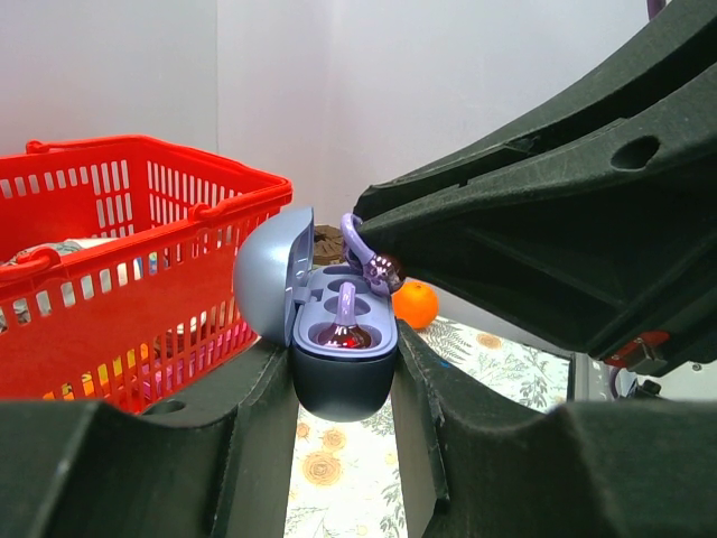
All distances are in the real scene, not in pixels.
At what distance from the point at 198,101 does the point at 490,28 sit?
0.516 metres

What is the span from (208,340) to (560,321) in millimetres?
466

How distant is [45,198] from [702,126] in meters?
0.684

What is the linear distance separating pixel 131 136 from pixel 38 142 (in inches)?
4.87

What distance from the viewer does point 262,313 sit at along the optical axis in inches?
4.03

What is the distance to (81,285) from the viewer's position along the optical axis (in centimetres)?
35.5

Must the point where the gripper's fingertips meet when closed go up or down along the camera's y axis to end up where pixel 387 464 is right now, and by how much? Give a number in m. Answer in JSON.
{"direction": "down", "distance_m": 0.191}

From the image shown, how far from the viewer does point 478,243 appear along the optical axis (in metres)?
0.130

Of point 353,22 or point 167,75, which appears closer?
point 353,22

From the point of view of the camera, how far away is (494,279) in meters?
0.139

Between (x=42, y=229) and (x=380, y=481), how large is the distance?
538 millimetres

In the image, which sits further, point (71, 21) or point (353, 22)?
point (353, 22)

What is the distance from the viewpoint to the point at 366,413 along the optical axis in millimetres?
111

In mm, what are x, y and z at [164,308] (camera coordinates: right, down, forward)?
(-189, 36, 445)

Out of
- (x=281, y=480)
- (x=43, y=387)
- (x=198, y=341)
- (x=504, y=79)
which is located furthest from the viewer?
(x=504, y=79)

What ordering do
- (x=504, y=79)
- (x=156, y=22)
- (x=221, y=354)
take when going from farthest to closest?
(x=156, y=22), (x=504, y=79), (x=221, y=354)

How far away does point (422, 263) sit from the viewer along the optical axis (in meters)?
0.140

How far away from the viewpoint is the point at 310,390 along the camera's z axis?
108 millimetres

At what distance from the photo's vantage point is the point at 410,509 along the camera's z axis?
0.302 ft

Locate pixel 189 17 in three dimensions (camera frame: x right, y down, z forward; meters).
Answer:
(-0.269, -0.431, 0.733)

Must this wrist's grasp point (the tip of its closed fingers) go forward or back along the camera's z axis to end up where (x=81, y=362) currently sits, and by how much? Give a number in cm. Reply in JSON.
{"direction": "forward", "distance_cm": 23.9}

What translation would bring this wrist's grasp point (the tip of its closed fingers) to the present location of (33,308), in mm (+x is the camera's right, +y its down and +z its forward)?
(-239, 9, 180)

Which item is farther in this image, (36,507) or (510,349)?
(510,349)

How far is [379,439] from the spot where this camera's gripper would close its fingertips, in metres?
0.400

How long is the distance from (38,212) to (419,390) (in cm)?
65.4

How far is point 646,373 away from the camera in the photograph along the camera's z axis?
0.411 feet

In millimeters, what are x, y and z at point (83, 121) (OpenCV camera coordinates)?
(-388, -221, 634)
